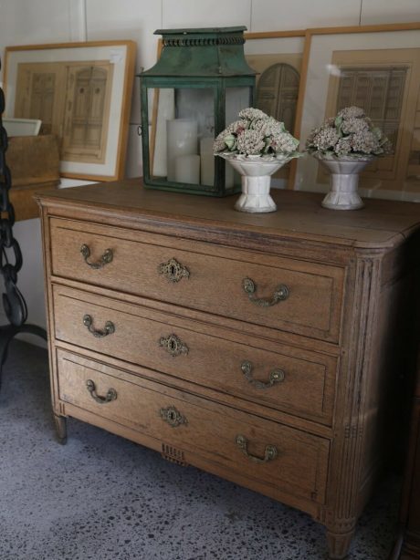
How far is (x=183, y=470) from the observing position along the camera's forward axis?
213 cm

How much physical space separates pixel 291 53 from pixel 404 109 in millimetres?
434

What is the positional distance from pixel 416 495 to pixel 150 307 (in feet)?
2.90

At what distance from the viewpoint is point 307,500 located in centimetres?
166

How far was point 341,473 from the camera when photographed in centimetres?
158

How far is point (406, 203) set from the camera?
1.82 meters

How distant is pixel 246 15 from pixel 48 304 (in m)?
1.20

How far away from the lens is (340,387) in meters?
1.51

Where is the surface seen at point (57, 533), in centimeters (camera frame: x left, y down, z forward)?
(45, 75, 183)

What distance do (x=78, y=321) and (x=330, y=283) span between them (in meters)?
0.93

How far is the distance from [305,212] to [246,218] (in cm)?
19

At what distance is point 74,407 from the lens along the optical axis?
2164mm

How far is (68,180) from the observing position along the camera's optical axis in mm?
2686

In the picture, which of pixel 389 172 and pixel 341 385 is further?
pixel 389 172

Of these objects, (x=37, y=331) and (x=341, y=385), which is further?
(x=37, y=331)

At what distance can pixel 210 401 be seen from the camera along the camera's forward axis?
1770mm

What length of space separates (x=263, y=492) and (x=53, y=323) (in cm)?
91

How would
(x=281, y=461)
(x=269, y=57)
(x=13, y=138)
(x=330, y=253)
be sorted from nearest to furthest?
(x=330, y=253) < (x=281, y=461) < (x=269, y=57) < (x=13, y=138)

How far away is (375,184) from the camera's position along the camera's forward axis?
1920 millimetres

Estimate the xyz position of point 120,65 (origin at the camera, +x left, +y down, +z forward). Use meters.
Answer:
(0.35, -0.84, 2.41)

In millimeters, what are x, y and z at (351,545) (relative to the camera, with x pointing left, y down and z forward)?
(-404, 763, 1766)

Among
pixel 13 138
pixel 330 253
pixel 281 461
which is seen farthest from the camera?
pixel 13 138

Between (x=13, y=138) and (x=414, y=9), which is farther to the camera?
(x=13, y=138)
